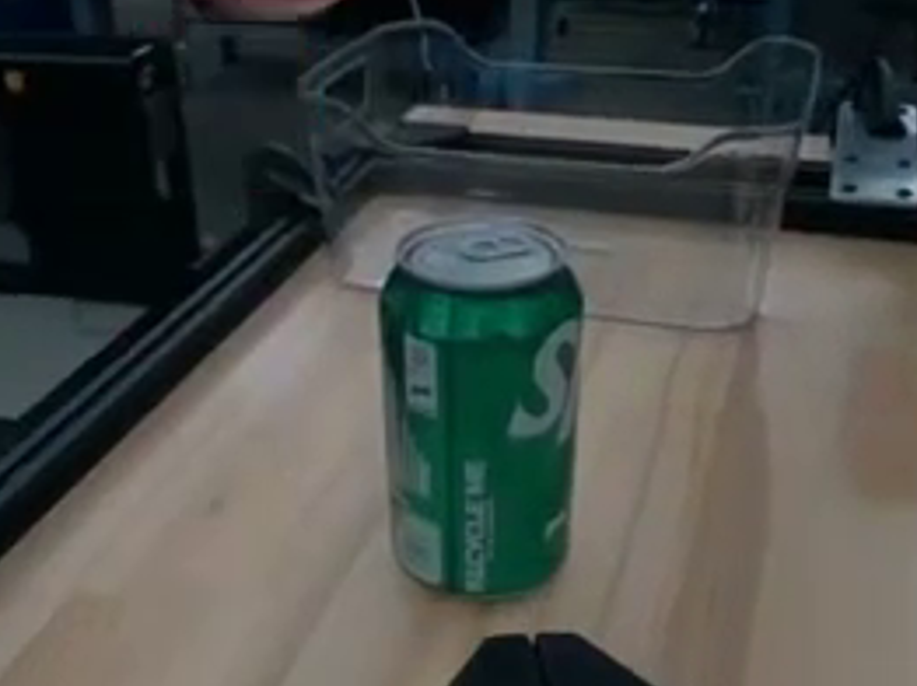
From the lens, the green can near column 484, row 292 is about thirty-four centimetres away.
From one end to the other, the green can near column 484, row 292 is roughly thirteen centimetres.
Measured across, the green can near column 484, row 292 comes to six centimetres.
